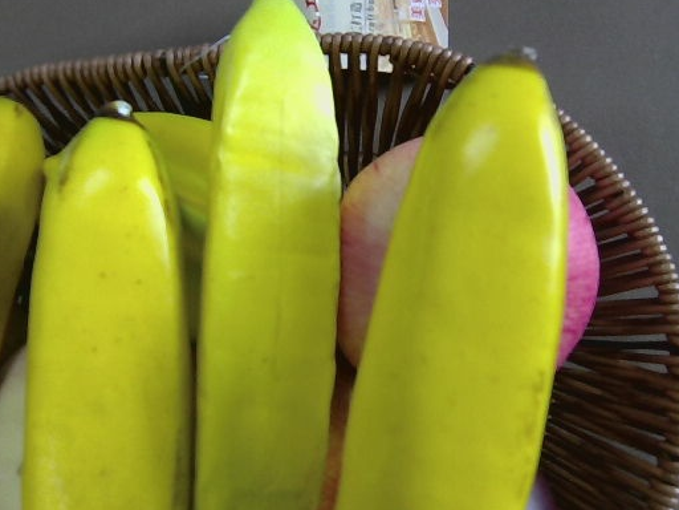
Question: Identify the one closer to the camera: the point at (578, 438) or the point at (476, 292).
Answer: The point at (476, 292).

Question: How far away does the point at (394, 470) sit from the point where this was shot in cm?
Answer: 11.0 cm.

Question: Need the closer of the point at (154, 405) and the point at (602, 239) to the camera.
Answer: The point at (154, 405).

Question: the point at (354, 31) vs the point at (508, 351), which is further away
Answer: The point at (354, 31).

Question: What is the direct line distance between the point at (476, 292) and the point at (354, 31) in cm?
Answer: 15.6 cm.

